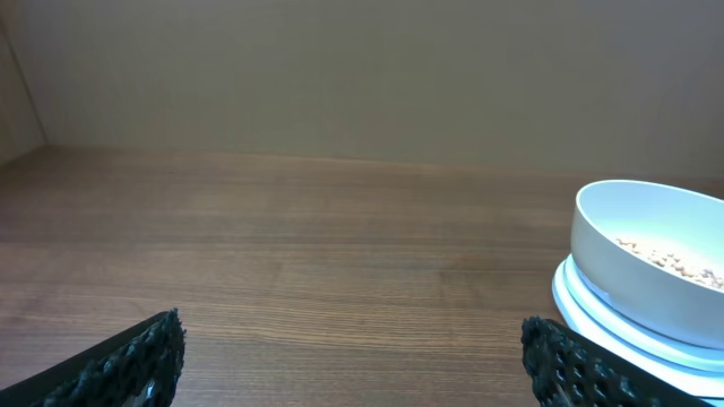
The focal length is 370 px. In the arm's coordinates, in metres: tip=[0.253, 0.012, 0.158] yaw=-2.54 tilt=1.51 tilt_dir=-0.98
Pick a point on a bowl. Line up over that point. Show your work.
Bowl: pixel (651, 271)
Where the gripper would land: below the image
Gap right in the image ≈ 0.196 m
Gap up in the image ≈ 0.120 m
Image right, in the arm's axes = (cos(yaw), sin(yaw)) = (cos(-2.54), sin(-2.54)) = (-0.824, -0.566)
Image up, in the arm's axes = (-sin(yaw), cos(yaw)) = (0.566, -0.824)
Move = gap right × image right + gap up × image up = 0.196 × (-0.824, -0.566) + 0.120 × (0.566, -0.824) = (-0.094, -0.210) m
New position = tip + move = (0.253, 0.012) + (-0.094, -0.210) = (0.159, -0.198) m
Length of the move = √((-0.094)² + (-0.210)²) = 0.230 m
Lined up before moving (within 0.02 m)? 0.230 ≥ 0.02, so no
